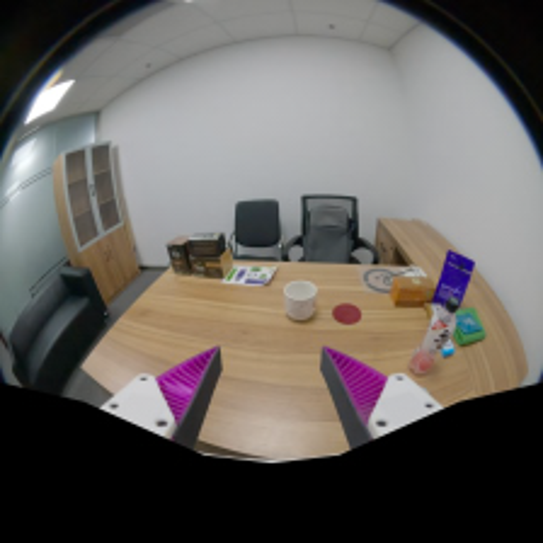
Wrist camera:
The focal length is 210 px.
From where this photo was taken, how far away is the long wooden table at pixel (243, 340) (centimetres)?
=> 54.3
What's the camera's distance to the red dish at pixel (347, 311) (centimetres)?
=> 60.3
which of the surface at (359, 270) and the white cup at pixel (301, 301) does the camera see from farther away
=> surface at (359, 270)
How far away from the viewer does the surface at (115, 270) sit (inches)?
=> 79.4
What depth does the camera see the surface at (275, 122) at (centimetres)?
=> 148.0
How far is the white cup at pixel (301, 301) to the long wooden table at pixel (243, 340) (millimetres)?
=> 186
